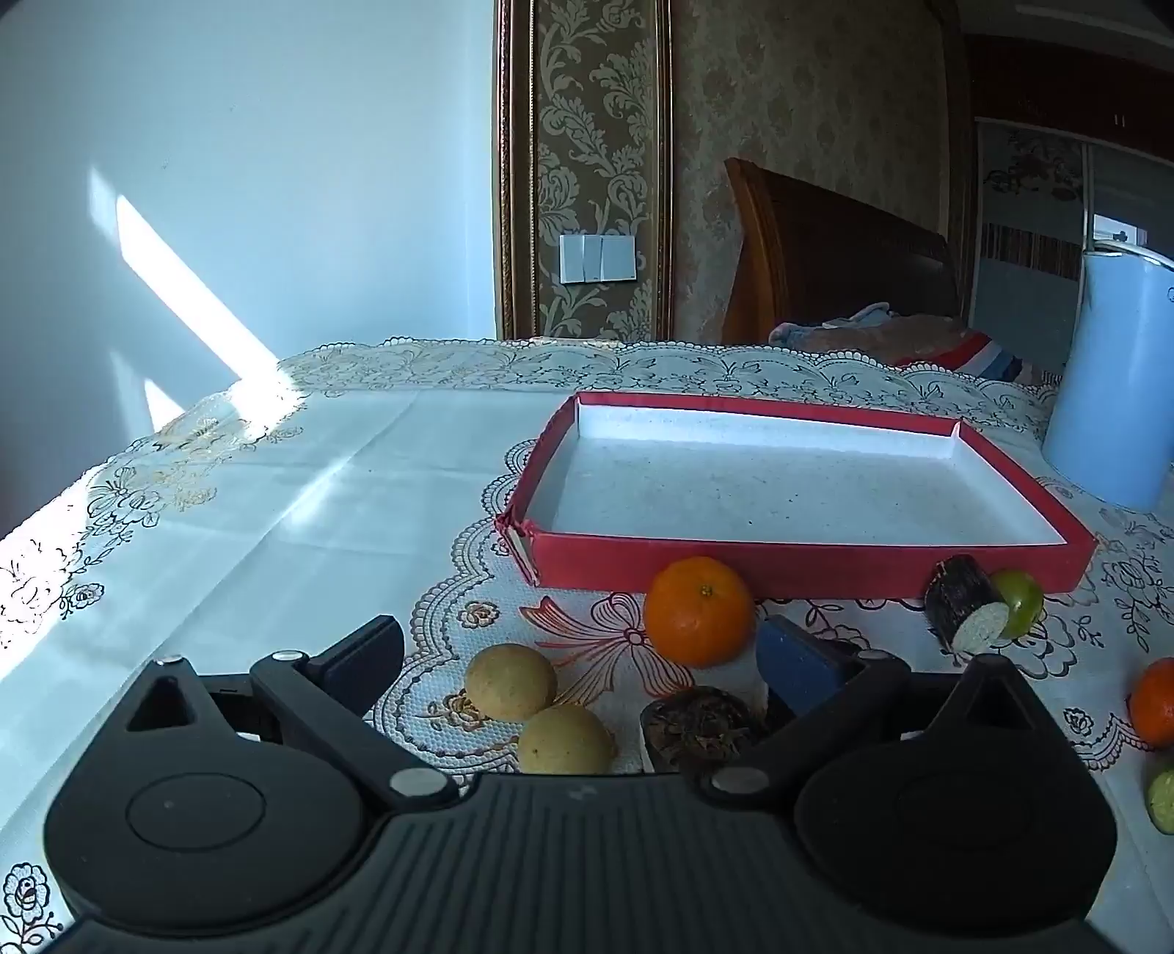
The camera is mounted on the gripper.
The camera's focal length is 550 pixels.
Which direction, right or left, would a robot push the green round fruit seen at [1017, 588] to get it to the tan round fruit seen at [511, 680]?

left

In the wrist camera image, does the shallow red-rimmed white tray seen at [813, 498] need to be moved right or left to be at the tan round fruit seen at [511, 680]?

left

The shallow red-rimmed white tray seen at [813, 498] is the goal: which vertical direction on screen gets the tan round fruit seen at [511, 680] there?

up

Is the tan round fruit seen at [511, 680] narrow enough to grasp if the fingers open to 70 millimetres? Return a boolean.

True

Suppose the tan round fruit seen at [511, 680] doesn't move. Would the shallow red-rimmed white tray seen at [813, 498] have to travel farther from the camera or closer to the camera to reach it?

closer

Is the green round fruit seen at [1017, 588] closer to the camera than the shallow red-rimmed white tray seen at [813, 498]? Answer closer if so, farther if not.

closer

